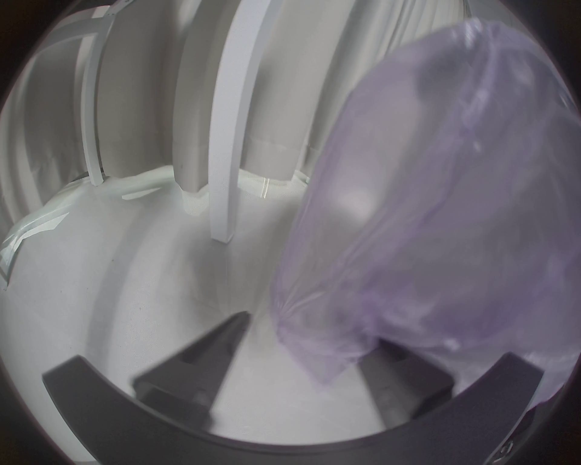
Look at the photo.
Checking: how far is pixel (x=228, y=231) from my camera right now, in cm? approximately 20.0 cm
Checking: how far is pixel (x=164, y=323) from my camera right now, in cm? approximately 11.6 cm
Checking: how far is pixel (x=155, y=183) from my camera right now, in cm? approximately 26.4 cm
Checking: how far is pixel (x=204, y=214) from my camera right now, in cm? approximately 24.6 cm
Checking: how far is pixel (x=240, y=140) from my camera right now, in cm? approximately 13.6 cm
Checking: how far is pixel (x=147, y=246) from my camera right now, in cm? approximately 16.7 cm
